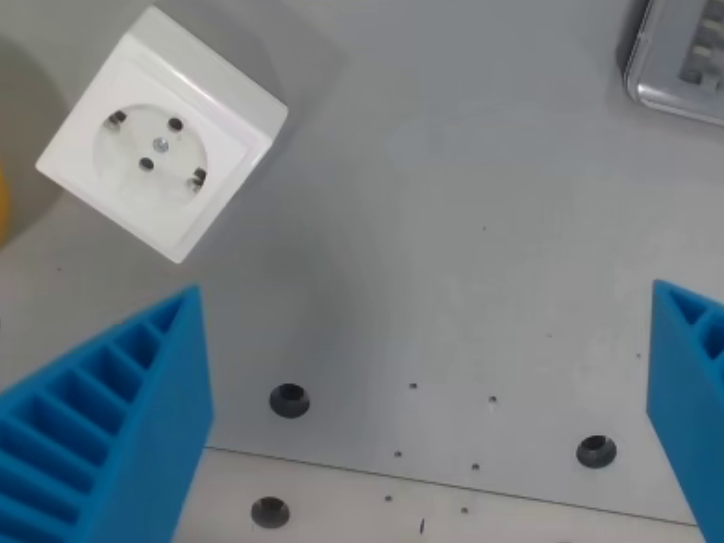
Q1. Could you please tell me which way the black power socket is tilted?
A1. The power socket in the photo is white, not black.

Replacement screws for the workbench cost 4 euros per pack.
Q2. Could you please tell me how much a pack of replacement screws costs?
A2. A pack of replacement screws costs 4 euros.

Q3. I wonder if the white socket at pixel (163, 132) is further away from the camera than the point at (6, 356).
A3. no

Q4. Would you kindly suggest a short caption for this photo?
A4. Robot gripper above a workbench

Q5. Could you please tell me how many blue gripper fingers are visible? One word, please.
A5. Two

